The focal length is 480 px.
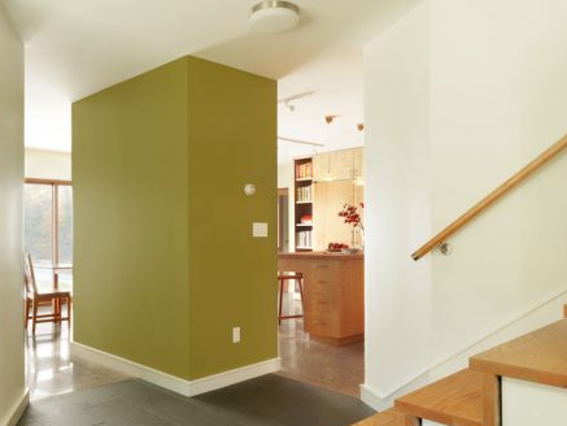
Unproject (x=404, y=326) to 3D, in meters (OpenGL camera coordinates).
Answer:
(0.75, -0.72, -3.09)

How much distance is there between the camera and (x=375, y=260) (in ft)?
11.3

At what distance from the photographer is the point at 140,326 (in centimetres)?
392

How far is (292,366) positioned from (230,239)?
4.45 feet

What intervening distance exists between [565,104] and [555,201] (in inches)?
18.2

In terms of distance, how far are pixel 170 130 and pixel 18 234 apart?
1336 mm

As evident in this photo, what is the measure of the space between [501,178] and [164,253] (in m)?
2.38

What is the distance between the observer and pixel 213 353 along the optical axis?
368 centimetres

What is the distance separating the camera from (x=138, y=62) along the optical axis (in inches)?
147

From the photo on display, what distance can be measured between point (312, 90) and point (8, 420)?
12.1 ft

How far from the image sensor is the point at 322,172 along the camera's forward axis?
8.69 metres

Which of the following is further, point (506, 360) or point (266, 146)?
point (266, 146)

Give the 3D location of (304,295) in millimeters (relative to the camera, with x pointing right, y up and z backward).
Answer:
(228, -933, -5469)

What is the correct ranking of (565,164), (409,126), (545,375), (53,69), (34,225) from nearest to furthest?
1. (545,375)
2. (565,164)
3. (409,126)
4. (53,69)
5. (34,225)

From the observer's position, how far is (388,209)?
3.31 metres

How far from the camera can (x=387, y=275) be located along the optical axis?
328cm

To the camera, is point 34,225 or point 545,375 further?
point 34,225

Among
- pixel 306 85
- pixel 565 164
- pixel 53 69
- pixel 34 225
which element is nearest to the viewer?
pixel 565 164

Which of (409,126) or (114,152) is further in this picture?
(114,152)

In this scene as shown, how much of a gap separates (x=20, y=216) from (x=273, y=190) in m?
2.03

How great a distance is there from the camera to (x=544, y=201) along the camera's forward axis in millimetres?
2499

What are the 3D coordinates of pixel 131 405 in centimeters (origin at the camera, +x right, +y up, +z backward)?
(-106, -134, -324)

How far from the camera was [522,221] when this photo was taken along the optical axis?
8.40 feet
